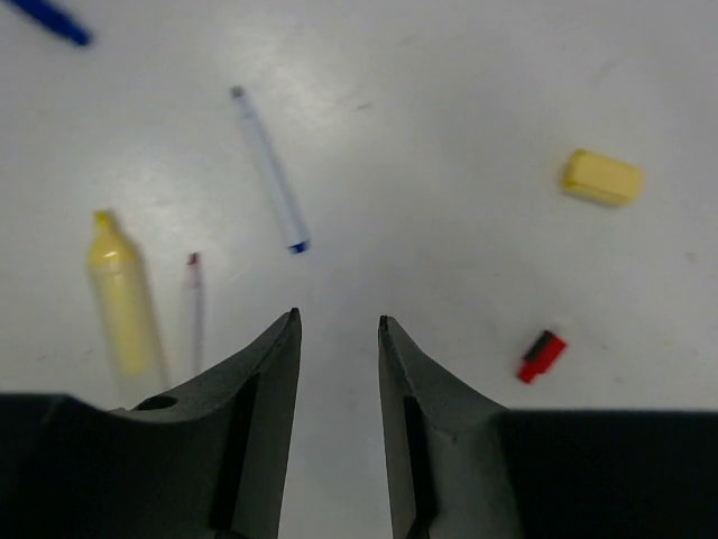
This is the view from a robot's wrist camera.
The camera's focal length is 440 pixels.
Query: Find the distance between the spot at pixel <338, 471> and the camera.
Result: approximately 27.3 centimetres
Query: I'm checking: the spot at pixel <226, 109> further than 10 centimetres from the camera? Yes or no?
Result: yes
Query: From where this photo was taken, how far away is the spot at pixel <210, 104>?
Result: approximately 22.4 centimetres
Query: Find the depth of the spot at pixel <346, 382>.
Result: approximately 26.2 centimetres
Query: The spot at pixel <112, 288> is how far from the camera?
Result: approximately 23.0 centimetres
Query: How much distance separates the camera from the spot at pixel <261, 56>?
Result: approximately 22.2 centimetres
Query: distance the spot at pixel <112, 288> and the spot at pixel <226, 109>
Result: approximately 11.1 centimetres
